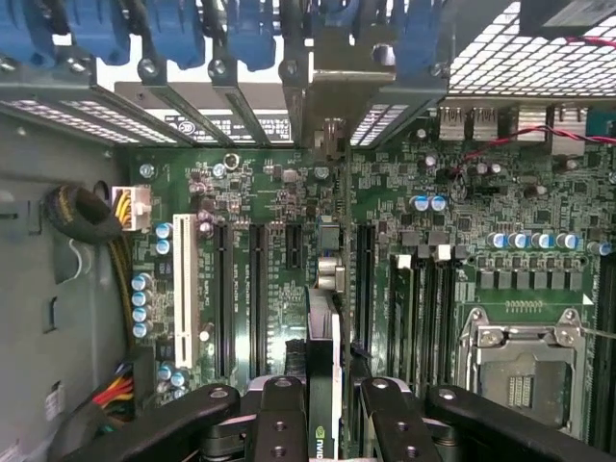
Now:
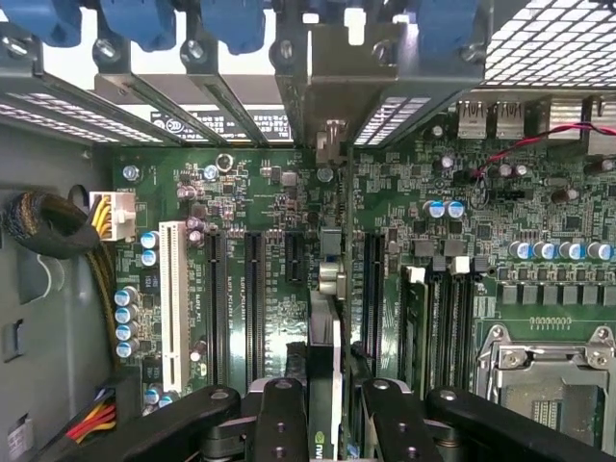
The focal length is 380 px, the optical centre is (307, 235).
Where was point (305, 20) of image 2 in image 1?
[307, 44]
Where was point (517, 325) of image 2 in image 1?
[494, 308]
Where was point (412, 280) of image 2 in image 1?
[399, 266]
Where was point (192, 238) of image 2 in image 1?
[202, 229]
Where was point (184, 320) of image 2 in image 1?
[194, 303]
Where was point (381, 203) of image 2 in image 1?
[372, 198]
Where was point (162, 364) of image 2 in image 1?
[174, 343]
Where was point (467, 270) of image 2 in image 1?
[448, 258]
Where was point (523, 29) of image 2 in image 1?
[484, 49]
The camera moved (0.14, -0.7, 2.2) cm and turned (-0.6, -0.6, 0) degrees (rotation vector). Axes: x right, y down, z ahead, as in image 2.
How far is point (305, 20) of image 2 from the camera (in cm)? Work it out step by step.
Same point in image 1: (307, 44)
Lens distortion: small
Without the rotation = (307, 44) rotated by (0.6, 0.6, 0) degrees = (311, 39)
Parallax in y = 39 - 20 = 19 px
Pixels from centre = 39 - 235 = -196 px
Depth = (focal length × move down - pixels from centre × move ahead) / parallax = (380 × (-0.7) - (-196) × 2.2) / 19 = (-266 - (-431.2)) / 19 = 165.2 / 19 = 8.7 cm
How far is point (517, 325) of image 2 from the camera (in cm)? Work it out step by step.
Same point in image 1: (494, 308)
Lens distortion: small
Without the rotation = (494, 308) rotated by (0.6, 0.6, 0) degrees = (499, 304)
Parallax in y = 304 - 325 = -21 px
Pixels from centre = 304 - 235 = 69 px
Depth = (focal length × move down - pixels from centre × move ahead) / parallax = (380 × (-0.7) - 69 × 2.2) / (-21) = (-266 - 151.8) / (-21) = -417.8 / (-21) = 19.9 cm
